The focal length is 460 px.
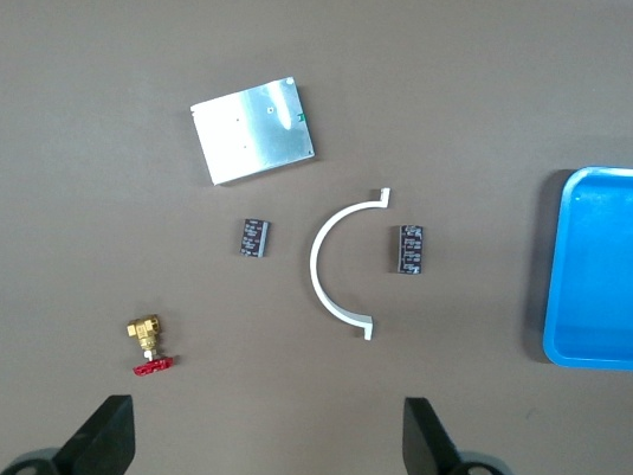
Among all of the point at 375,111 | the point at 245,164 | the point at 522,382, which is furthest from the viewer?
the point at 522,382

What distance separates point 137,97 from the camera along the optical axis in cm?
58.6

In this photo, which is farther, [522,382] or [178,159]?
[522,382]

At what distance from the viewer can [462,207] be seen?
2.030 ft

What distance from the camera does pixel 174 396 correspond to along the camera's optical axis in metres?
0.628

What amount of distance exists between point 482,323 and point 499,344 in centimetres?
3.9

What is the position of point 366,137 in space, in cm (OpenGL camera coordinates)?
(6.4, 12.9, -60.5)

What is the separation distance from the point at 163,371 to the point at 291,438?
20.4cm

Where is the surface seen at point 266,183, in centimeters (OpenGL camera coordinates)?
(-6.6, 7.1, -60.5)

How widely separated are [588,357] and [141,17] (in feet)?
2.401

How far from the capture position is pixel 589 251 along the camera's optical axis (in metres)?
0.629

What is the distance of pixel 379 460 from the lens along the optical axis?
65.0 cm

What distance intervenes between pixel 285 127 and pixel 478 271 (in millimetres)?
321

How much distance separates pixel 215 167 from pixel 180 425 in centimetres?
36.6

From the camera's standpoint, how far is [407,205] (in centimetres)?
61.5

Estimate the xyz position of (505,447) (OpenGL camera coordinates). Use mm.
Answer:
(270, -300, -655)

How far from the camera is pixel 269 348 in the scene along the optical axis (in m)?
0.627

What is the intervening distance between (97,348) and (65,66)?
0.376 m

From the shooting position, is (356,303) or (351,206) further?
(356,303)

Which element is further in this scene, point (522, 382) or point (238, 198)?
point (522, 382)

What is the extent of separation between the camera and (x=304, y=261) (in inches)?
24.29

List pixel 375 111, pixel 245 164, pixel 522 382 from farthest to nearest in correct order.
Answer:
pixel 522 382
pixel 375 111
pixel 245 164

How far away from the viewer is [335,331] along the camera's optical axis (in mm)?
628
